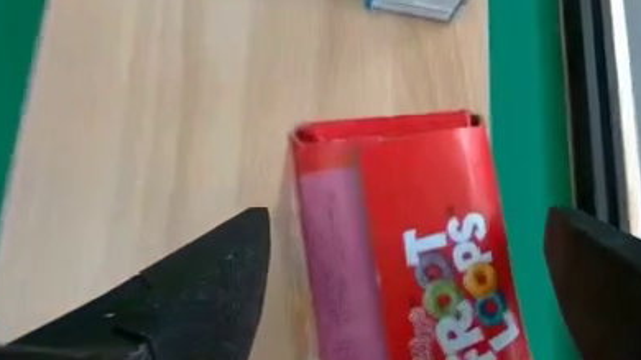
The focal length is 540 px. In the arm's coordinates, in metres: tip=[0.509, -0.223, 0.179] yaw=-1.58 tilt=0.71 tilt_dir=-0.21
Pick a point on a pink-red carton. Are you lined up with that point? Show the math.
Pink-red carton: at (398, 265)
Spot straight below the gripper: (422, 236)
Gap right in the picture: about -0.006 m
Gap up in the picture: about -0.006 m
Picture right, in the arm's axes = (cos(yaw), sin(yaw)) = (cos(-1.58), sin(-1.58)) = (-0.009, -1.000)
Picture up, in the arm's axes = (-sin(yaw), cos(yaw)) = (1.000, -0.009)
Move = gap right * picture right + gap up * picture up = -0.006 * (-0.009, -1.000) + (-0.006) * (1.000, -0.009) = (-0.006, 0.006) m
Target = tip + move = (0.509, -0.223) + (-0.006, 0.006) = (0.503, -0.217) m
Length of the move = sqrt((-0.006)^2 + 0.006^2) = 0.008 m
Lined up (within 0.02 m)? 0.008 < 0.02, so yes
